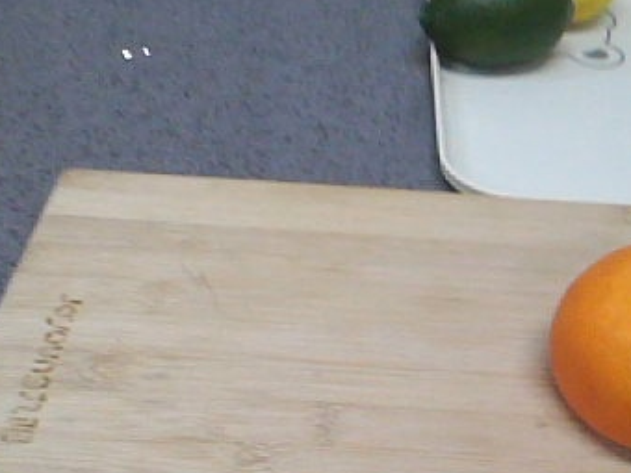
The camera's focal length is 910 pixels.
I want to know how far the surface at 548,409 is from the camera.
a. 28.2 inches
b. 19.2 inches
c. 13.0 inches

c

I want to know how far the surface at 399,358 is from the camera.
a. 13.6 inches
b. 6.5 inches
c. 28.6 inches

a

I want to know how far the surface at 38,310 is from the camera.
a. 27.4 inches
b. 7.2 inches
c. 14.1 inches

c

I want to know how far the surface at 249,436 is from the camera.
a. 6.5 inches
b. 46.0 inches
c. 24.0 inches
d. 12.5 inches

d

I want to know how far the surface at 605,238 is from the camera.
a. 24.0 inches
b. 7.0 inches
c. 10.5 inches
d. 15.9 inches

d

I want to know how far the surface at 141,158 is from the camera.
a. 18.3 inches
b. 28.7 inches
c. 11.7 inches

a

